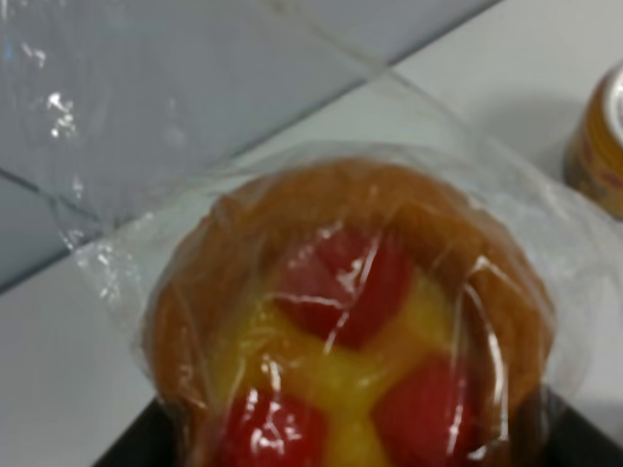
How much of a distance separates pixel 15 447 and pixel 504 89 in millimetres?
329

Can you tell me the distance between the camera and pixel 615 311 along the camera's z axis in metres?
0.360

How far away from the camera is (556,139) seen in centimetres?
39.0

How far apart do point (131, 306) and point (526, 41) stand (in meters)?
0.268

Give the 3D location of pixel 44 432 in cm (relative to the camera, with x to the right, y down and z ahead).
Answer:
(-14.2, 10.5, 38.7)

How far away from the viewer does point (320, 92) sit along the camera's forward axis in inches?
16.41

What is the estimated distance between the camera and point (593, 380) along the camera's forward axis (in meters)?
0.353

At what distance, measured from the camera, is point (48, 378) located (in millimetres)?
394

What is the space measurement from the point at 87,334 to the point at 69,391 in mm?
31

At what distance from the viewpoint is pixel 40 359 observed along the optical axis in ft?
1.306

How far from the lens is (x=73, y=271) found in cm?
40.9

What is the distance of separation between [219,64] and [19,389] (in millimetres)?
207

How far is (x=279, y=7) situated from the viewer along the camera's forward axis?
1.103ft

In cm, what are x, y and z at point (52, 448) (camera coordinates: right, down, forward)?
(-13.6, 11.3, 38.4)

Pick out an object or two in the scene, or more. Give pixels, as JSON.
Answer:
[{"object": "pastry", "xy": [352, 344]}]
